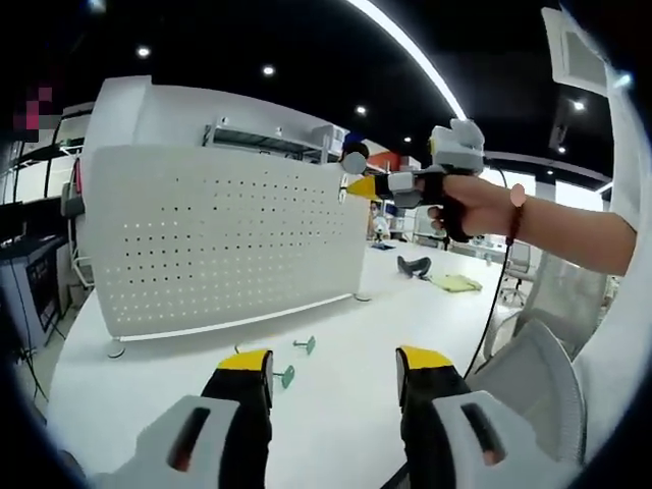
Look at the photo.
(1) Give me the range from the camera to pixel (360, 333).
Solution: 0.464 meters
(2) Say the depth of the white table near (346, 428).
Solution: 0.212 meters
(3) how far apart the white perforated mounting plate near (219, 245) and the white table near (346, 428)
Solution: 0.381 meters
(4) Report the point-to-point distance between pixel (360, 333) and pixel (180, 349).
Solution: 0.387 meters
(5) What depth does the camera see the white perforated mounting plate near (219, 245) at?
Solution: 0.381 meters
